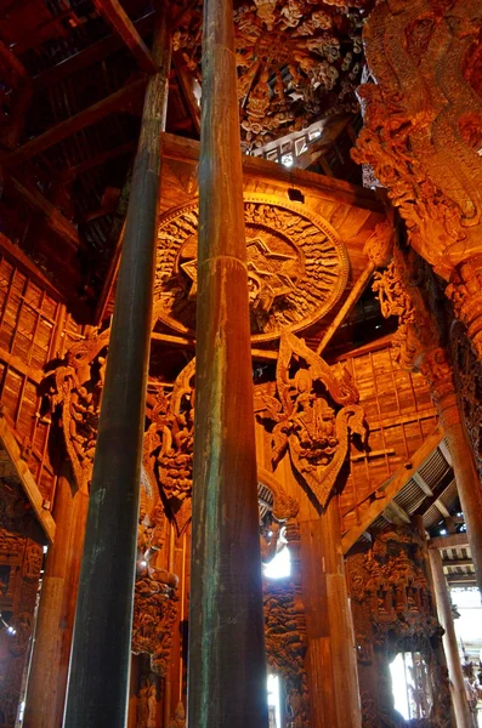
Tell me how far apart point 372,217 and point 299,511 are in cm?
392

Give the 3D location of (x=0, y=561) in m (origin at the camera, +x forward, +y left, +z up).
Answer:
(6.93, 2.78, -2.28)

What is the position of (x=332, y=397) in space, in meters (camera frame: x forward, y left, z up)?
(8.41, -1.28, -0.47)

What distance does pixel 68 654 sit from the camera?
264 inches

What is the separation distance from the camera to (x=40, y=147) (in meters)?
8.22

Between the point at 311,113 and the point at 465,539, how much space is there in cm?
784

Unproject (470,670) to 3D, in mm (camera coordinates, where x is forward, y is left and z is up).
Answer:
(12859, -4917, -6570)

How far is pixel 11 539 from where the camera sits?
7.09 m

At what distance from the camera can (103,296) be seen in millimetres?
8305

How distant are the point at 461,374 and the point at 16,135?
7172mm

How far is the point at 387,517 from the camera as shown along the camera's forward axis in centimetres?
822

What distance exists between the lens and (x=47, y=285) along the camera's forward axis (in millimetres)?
8383

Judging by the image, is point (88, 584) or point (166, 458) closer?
point (88, 584)

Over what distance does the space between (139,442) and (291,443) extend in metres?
3.87

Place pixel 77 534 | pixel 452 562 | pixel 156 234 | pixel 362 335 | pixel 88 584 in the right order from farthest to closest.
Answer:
pixel 452 562 → pixel 362 335 → pixel 77 534 → pixel 156 234 → pixel 88 584

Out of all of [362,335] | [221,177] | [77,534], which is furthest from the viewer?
[362,335]

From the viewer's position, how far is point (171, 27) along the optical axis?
28.8ft

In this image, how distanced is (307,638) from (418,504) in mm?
2818

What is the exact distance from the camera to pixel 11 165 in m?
8.20

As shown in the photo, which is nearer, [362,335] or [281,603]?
[281,603]

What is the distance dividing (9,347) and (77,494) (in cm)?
202

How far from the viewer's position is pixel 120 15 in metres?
7.71

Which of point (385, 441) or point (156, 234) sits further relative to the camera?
point (385, 441)
